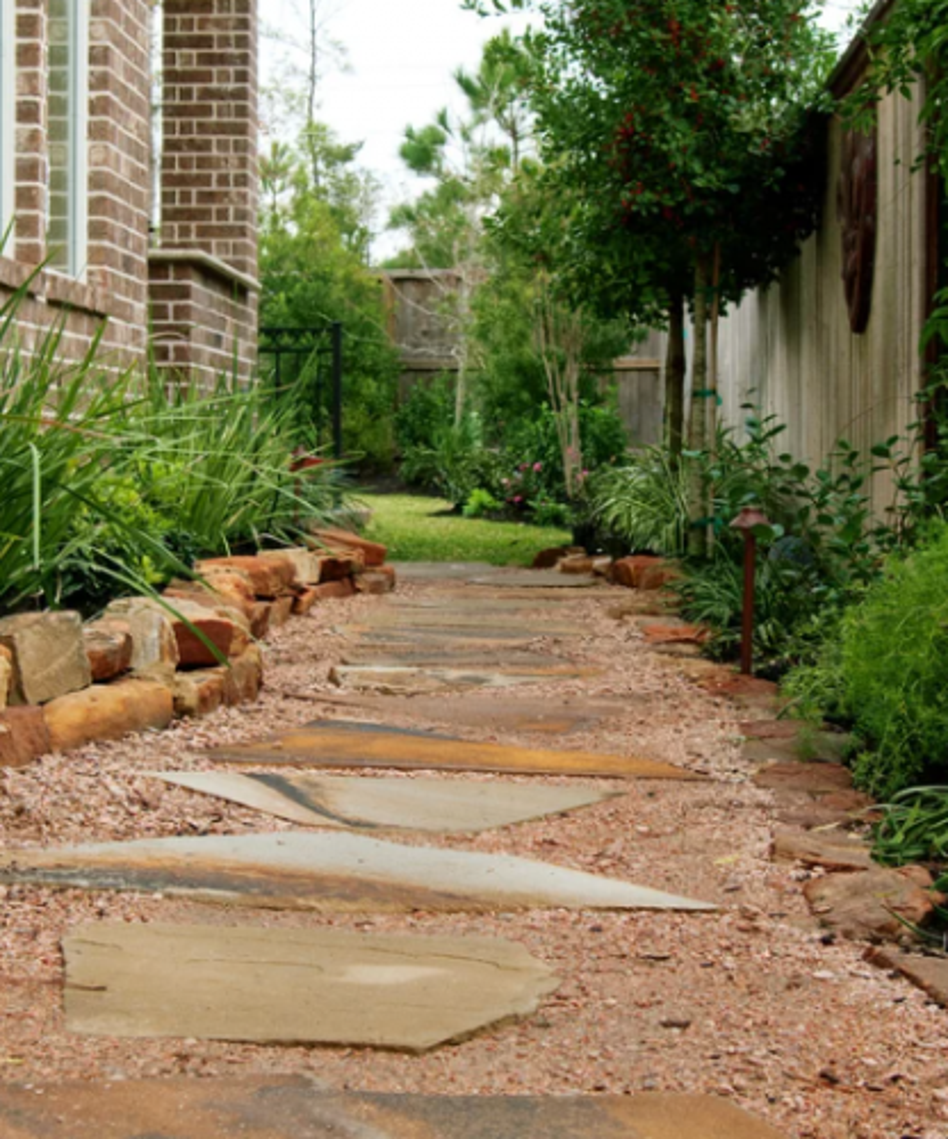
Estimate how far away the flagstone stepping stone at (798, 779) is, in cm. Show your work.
Endpoints: (754, 776), (852, 780)
Actual size: about 22.8 cm
Apparent size = sqrt((852 - 754)^2 + (780 - 776)^2) = 98 px
Focal length: about 1540 px
Depth = focal length * actual size / apparent size = 1540 * 22.8 / 98 = 358.3 cm
